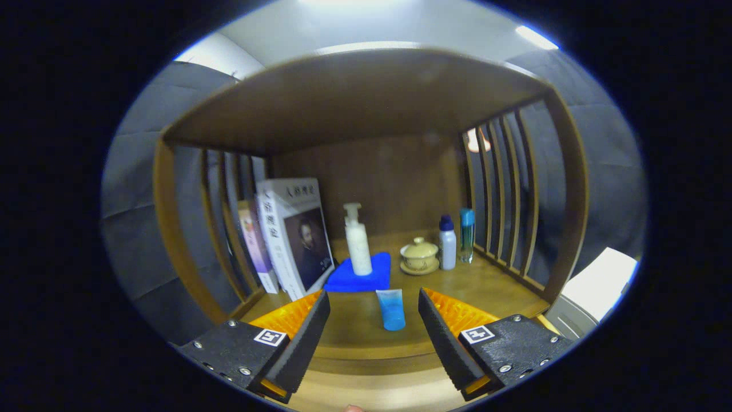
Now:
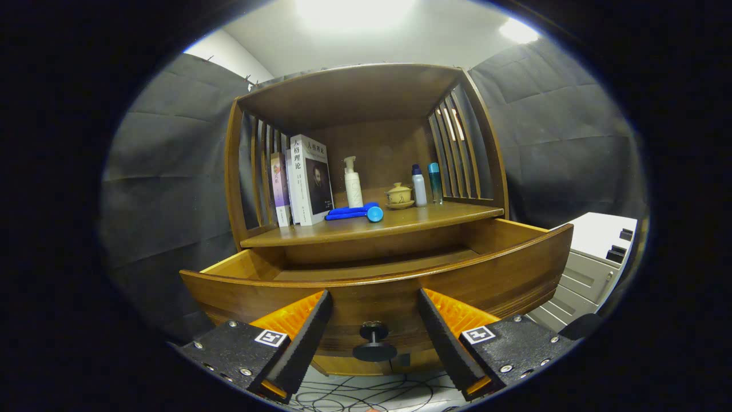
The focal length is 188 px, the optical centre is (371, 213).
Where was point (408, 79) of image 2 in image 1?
[461, 84]
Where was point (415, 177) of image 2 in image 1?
[444, 235]
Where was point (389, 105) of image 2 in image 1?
[415, 118]
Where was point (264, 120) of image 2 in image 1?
[219, 149]
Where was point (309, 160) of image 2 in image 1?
[289, 218]
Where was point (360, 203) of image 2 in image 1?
[368, 268]
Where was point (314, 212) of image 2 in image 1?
[307, 286]
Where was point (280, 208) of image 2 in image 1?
[263, 275]
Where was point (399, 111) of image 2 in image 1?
[426, 126]
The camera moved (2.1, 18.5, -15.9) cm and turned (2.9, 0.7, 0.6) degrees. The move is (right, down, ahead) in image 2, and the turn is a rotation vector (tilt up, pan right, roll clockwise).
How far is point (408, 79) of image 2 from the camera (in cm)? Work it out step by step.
Same point in image 1: (461, 84)
Lens distortion: too large to triangulate
Depth by eye ≈ 32.7 cm
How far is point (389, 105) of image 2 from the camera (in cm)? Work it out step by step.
Same point in image 1: (415, 118)
Lens distortion: too large to triangulate
Depth by eye ≈ 47.7 cm
